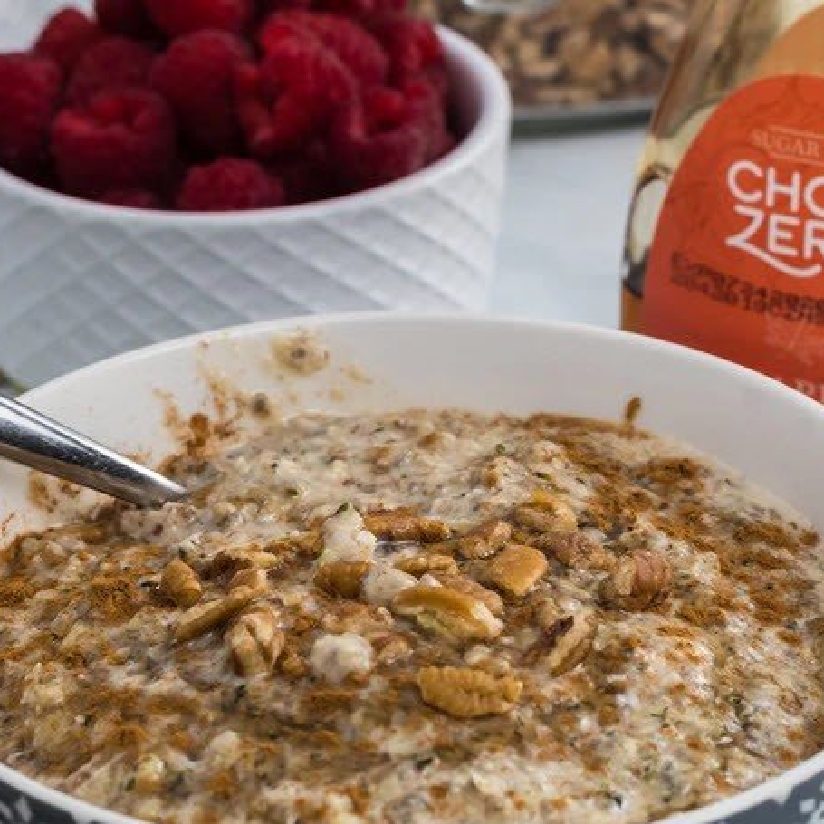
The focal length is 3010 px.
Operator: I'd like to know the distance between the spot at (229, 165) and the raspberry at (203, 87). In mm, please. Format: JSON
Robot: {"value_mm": 15}
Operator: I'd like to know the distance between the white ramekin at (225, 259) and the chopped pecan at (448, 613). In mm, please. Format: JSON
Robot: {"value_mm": 162}
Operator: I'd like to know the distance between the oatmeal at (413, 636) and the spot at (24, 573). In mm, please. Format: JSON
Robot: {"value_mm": 71}
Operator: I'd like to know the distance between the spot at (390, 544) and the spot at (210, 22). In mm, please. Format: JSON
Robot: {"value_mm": 167}
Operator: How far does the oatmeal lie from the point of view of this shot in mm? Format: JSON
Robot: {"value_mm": 397}
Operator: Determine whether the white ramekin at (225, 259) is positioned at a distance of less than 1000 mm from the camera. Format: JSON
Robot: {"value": true}
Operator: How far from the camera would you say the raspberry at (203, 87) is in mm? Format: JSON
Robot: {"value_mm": 544}
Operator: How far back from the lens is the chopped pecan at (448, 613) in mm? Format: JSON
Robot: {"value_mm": 396}
